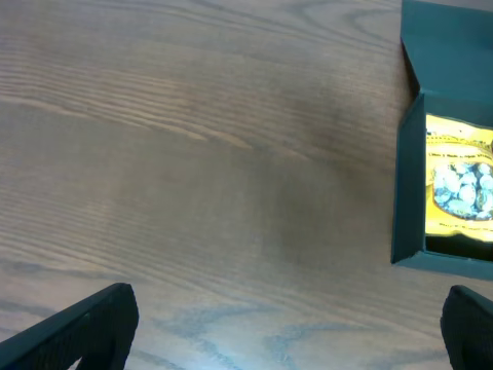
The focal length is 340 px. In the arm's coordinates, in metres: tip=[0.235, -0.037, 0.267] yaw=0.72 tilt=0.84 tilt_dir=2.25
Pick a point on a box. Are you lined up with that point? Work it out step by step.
Box: at (480, 75)
Where the gripper would land if lowered straight down: (274, 316)
Gap right in the picture ≈ 0.252 m
Gap up in the picture ≈ 0.282 m
Picture right, in the arm's axes = (cos(yaw), sin(yaw)) = (cos(0.72), sin(0.72)) = (0.752, 0.659)
Picture up, in the arm's axes = (-sin(yaw), cos(yaw)) = (-0.659, 0.752)
Move = gap right × picture right + gap up × picture up = 0.252 × (0.752, 0.659) + 0.282 × (-0.659, 0.752) = (0.004, 0.378) m
New position = tip + move = (0.235, -0.037) + (0.004, 0.378) = (0.239, 0.341) m
Length of the move = √(0.004² + 0.378²) = 0.378 m
Lined up (within 0.02 m)? 0.378 ≥ 0.02, so no
